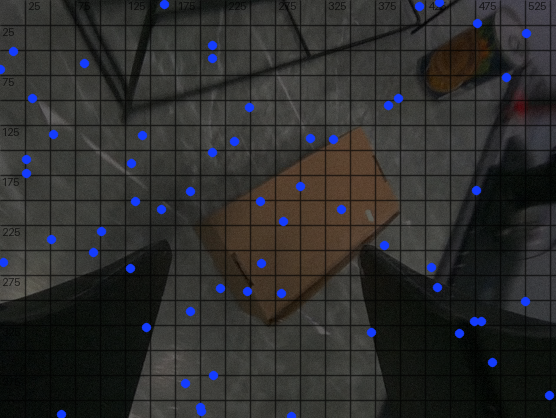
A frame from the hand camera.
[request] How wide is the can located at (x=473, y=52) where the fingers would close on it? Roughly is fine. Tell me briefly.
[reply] Around 70 millimeters across.
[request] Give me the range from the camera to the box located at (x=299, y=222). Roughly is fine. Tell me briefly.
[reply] Approximately 287 millimeters.
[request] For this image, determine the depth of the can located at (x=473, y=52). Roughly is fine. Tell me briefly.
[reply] 407 millimeters, roughly.
